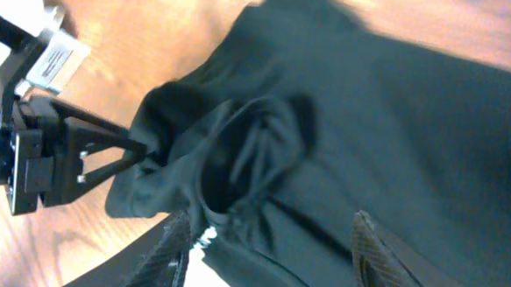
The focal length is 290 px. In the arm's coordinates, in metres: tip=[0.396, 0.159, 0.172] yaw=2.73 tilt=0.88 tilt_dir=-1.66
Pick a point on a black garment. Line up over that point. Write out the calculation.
Black garment: at (329, 122)
Where the gripper would land: (344, 240)
Error right in the image ≈ -0.006 m
Error up in the image ≈ 0.113 m
Image right, in the arm's axes = (cos(yaw), sin(yaw)) = (cos(2.73), sin(2.73)) = (-0.916, 0.400)
Image up, in the arm's axes = (-sin(yaw), cos(yaw)) = (-0.400, -0.916)
Move = error right × image right + error up × image up = -0.006 × (-0.916, 0.400) + 0.113 × (-0.400, -0.916) = (-0.040, -0.106) m
New position = tip + move = (0.396, 0.159) + (-0.040, -0.106) = (0.356, 0.053) m
Length of the move = √((-0.040)² + (-0.106)²) = 0.113 m
Already lined up (within 0.02 m)? 0.113 ≥ 0.02, so no
